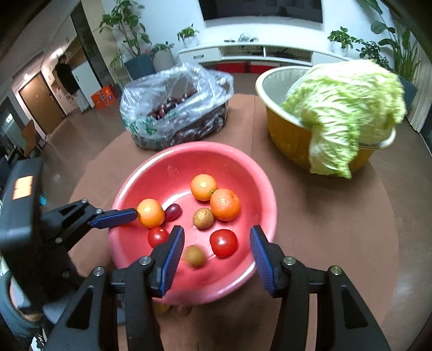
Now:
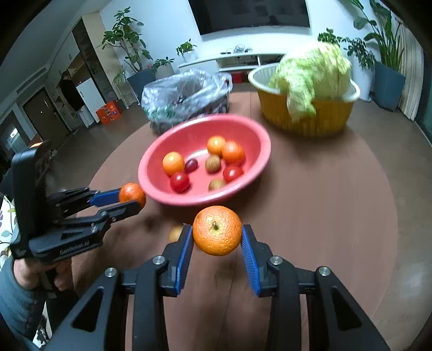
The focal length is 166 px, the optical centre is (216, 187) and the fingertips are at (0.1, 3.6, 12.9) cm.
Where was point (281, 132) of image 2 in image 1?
[290, 166]
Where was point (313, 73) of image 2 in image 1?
[360, 113]
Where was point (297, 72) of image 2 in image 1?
[338, 111]
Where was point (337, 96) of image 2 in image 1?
[376, 143]
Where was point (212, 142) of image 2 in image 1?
[198, 184]
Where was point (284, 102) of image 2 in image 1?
[306, 141]
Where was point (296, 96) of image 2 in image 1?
[331, 149]
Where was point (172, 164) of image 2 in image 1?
[149, 218]
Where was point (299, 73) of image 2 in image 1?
[341, 111]
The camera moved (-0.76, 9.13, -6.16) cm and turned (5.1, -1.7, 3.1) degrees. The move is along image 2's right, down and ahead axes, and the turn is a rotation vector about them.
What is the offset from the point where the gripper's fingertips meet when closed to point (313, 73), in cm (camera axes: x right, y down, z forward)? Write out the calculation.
Same point in image 1: (360, 113)
Lens distortion: too large to triangulate
Depth: about 15.2 cm
Right of the camera: about 12.8 cm
Down from the camera: about -15.1 cm
From the fingertips = (right, down, depth) - fingertips = (12.8, -15.1, 15.2) - (0.1, 3.6, 12.9) = (12.7, -18.7, 2.3) cm
If I closed now, would that point be between the fingertips? no
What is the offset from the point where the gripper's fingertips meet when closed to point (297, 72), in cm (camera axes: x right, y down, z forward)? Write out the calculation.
Same point in image 1: (338, 111)
Lens distortion: too large to triangulate
Depth: about 16.1 cm
Right of the camera: about 10.7 cm
Down from the camera: about -15.2 cm
From the fingertips = (right, down, depth) - fingertips = (10.7, -15.2, 16.1) - (0.1, 3.6, 12.9) = (10.6, -18.8, 3.2) cm
If I closed now, would that point be between the fingertips? no
